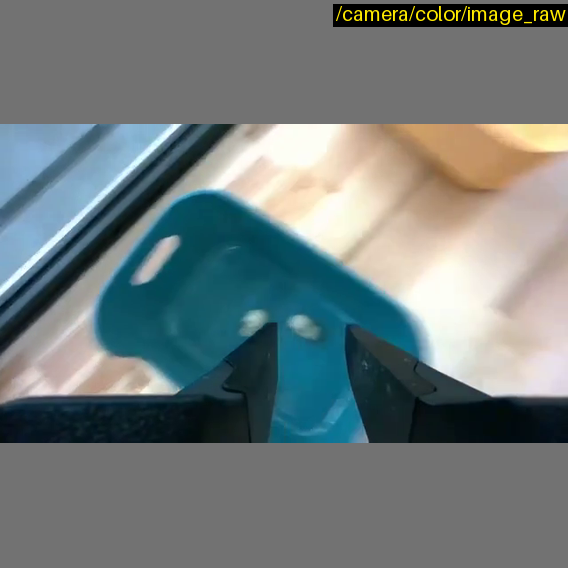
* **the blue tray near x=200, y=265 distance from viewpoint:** 19.9cm.
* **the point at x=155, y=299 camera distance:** 17.9cm.
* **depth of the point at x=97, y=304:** 14.4cm.
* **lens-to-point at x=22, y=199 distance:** 110.5cm.
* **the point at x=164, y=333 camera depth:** 18.6cm.
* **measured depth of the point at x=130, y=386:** 19.7cm.
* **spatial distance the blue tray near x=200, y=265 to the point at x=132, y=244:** 6.1cm.
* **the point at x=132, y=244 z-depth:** 21.5cm.
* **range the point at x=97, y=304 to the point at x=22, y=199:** 138.0cm.
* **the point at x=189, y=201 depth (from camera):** 15.3cm.
